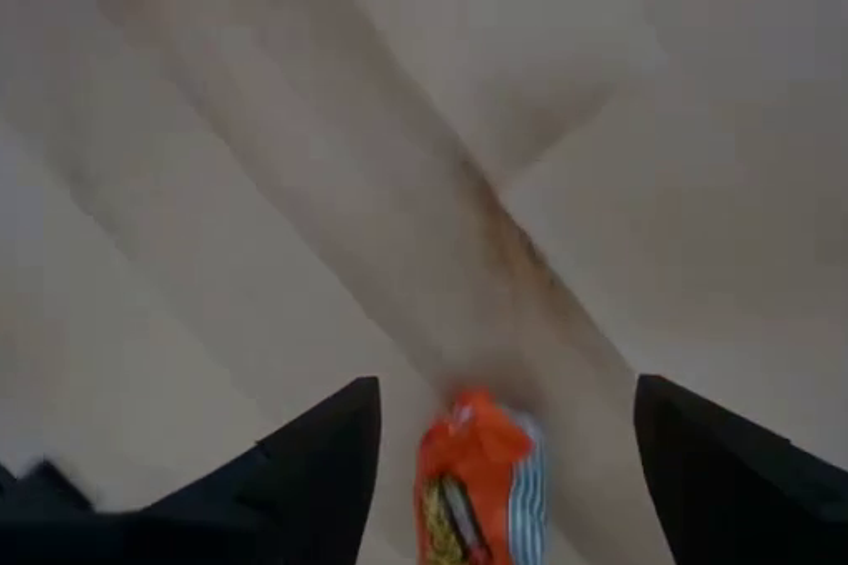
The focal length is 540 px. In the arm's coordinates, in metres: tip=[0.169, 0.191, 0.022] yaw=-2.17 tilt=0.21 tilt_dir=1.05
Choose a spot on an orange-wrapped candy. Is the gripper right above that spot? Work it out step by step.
Orange-wrapped candy: at (476, 491)
Going straight down, the gripper lands at: (514, 338)
Gap right in the image ≈ -0.005 m
Gap up in the image ≈ -0.028 m
Image right, in the arm's axes = (cos(yaw), sin(yaw)) = (cos(-2.17), sin(-2.17)) = (-0.564, -0.826)
Image up, in the arm's axes = (-sin(yaw), cos(yaw)) = (0.826, -0.564)
Move = gap right · image right + gap up · image up = -0.005 · (-0.564, -0.826) + (-0.028) · (0.826, -0.564) = (-0.020, 0.020) m
Goal = tip + move = (0.169, 0.191) + (-0.020, 0.020) = (0.149, 0.211) m
Length of the move = √((-0.020)² + 0.020²) = 0.028 m
Lined up (within 0.02 m)? 0.028 ≥ 0.02, so no
